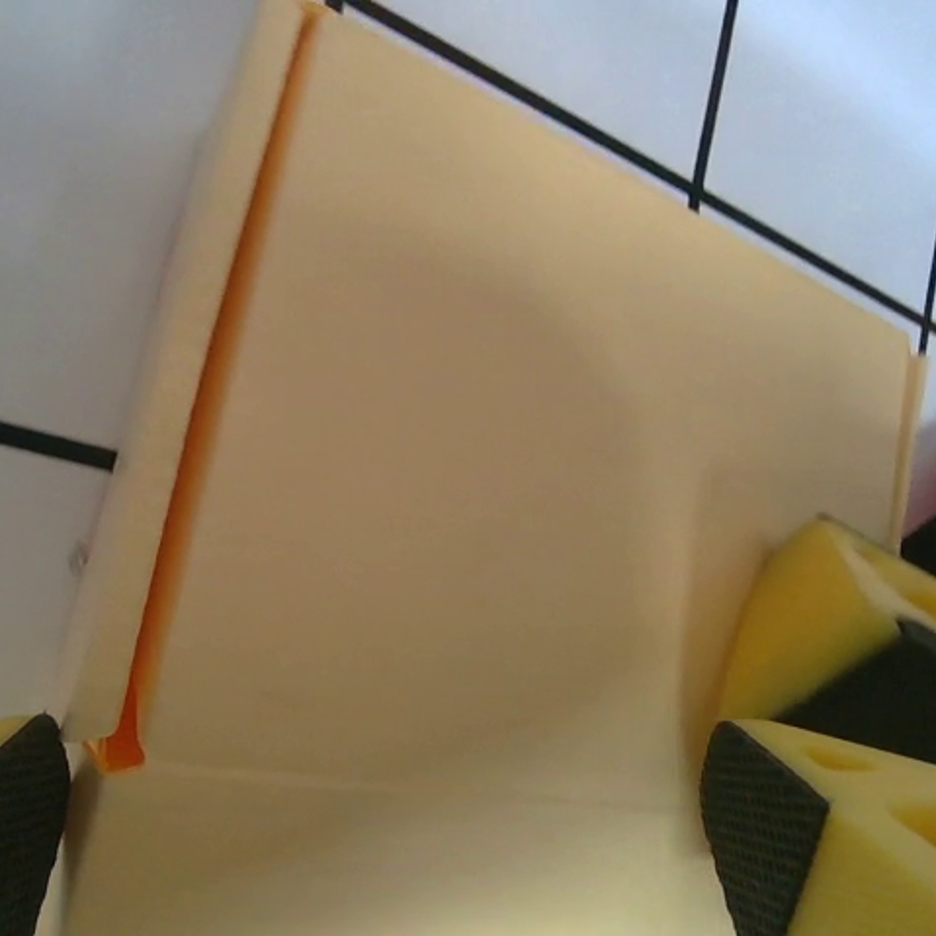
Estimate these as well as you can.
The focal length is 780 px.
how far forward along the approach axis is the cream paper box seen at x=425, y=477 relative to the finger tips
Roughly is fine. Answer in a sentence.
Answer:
The approach depth from the fingertips to the cream paper box is about 0.02 meters.
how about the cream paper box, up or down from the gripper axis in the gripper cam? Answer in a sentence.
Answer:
For the jaws to point directly at the cream paper box, the camera frame direction is up.
